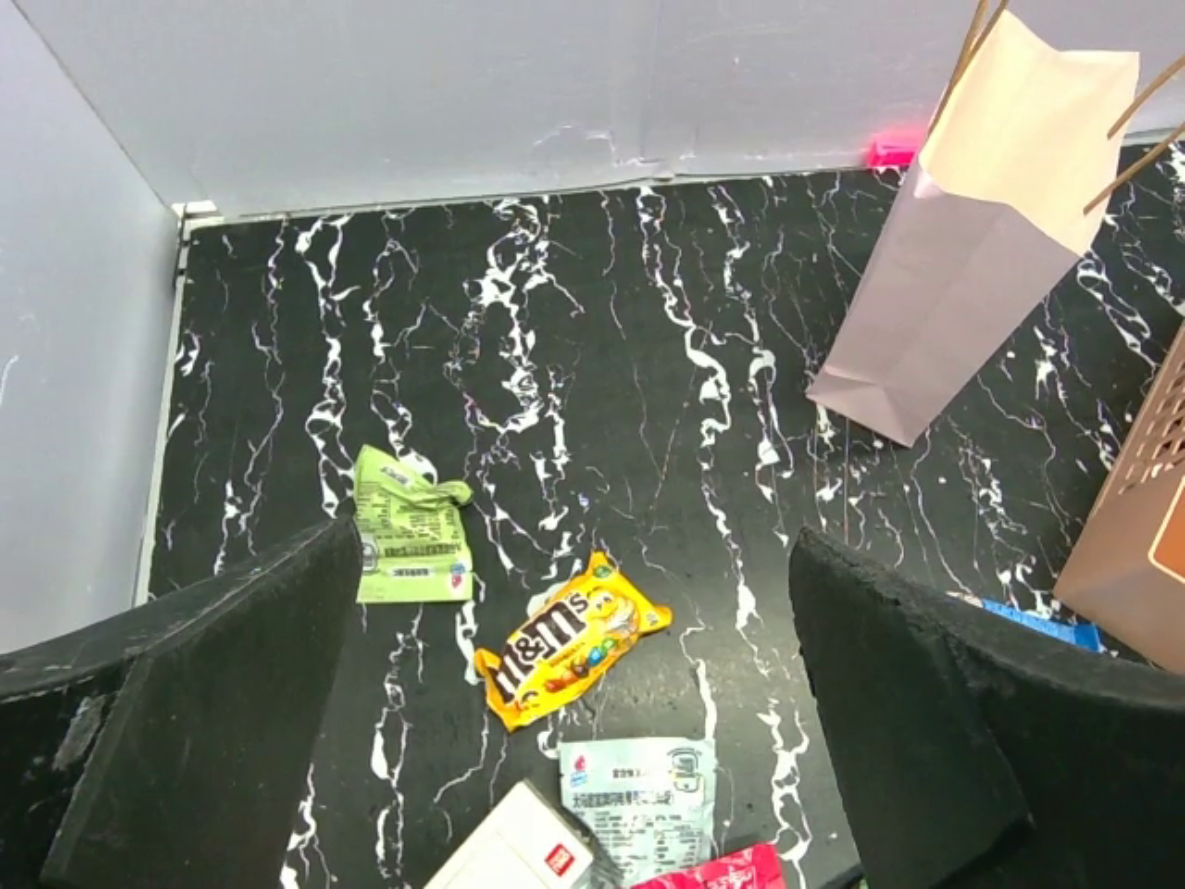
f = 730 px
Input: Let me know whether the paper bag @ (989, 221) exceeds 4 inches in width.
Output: no
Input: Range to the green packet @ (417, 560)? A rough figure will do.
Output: 18 inches
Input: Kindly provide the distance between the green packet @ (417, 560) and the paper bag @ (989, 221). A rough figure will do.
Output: 15 inches
